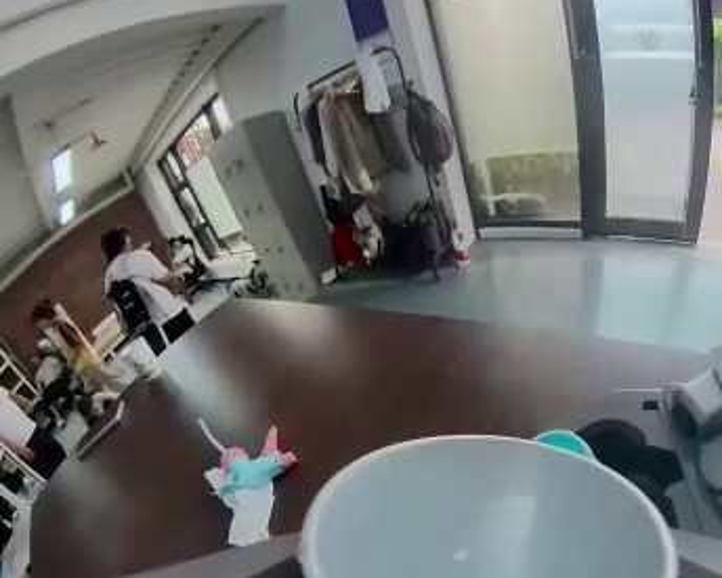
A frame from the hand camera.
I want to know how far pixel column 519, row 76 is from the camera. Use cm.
178.9 cm
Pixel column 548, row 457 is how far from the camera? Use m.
0.080 m
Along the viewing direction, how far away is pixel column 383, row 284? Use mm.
2347 mm
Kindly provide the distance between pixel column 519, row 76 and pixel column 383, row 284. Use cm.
168.6 cm
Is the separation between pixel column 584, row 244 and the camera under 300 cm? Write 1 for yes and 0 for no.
1
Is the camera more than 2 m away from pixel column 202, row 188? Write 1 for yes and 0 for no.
1
